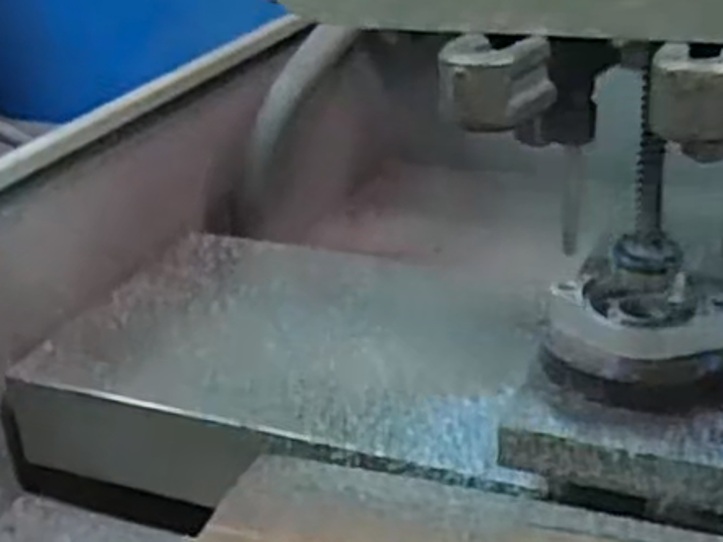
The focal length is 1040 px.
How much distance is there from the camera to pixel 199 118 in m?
0.946

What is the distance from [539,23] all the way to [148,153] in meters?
0.571

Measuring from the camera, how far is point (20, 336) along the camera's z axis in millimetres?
768

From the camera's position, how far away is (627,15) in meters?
0.360

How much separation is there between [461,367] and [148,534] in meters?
0.265

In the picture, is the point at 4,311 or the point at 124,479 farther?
the point at 4,311

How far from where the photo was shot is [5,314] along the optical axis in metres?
0.756

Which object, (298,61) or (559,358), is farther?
(298,61)

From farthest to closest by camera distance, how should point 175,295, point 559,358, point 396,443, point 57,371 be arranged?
point 175,295 > point 57,371 > point 396,443 > point 559,358

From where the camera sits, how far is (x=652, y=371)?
0.542 metres

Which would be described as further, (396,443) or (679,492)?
(396,443)

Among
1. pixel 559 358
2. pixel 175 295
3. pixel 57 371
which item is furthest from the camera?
pixel 175 295

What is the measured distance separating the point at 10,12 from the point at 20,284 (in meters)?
1.176

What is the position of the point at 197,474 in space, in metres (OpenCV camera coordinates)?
(-0.107, 0.133, 0.676)

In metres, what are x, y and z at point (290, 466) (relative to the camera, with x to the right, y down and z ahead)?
(-0.041, 0.112, 0.594)

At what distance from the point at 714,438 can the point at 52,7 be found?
5.102ft

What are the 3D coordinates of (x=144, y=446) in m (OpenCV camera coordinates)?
(-0.141, 0.114, 0.674)

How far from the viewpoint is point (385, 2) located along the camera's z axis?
1.284ft

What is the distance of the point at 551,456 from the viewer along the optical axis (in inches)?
21.08

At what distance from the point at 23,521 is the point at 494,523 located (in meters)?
0.406

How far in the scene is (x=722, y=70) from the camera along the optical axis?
334 millimetres

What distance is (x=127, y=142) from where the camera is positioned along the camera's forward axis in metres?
0.874

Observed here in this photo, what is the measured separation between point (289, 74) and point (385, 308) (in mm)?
301
